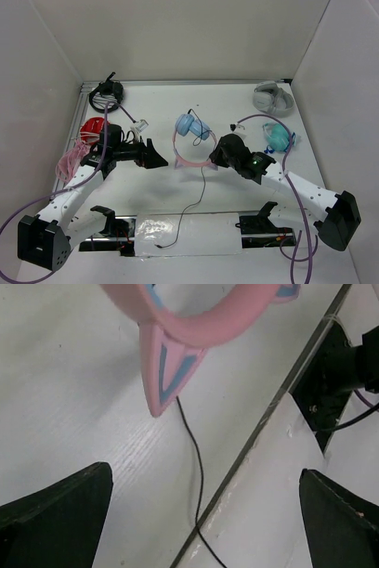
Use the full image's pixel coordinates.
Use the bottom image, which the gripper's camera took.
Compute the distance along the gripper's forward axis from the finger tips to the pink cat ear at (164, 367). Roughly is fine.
Approx. 0.07 m.
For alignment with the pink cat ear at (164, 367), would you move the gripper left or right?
Left.
